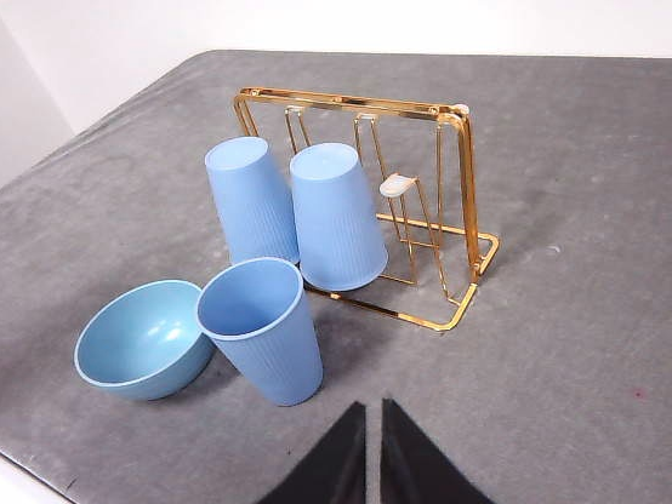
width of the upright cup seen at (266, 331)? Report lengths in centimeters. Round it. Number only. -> 7
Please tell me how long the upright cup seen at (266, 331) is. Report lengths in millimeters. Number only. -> 121
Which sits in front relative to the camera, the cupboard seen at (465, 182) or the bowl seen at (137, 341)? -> cupboard
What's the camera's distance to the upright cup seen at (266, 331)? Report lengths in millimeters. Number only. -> 372
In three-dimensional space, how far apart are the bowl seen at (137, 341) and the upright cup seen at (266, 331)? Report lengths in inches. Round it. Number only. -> 8
